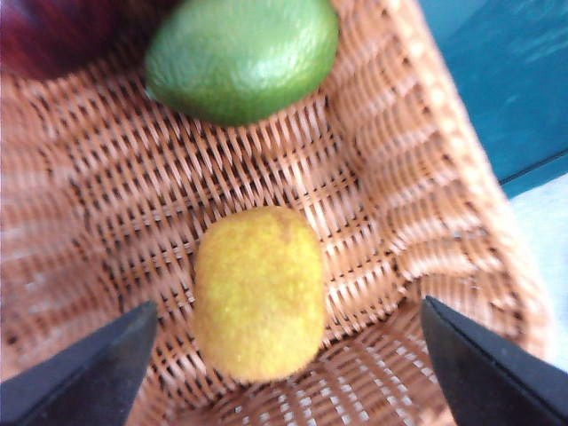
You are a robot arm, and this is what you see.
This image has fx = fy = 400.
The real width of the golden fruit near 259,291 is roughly 5 centimeters.
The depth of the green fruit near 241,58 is 15 centimeters.
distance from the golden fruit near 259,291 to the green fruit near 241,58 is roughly 9 centimeters
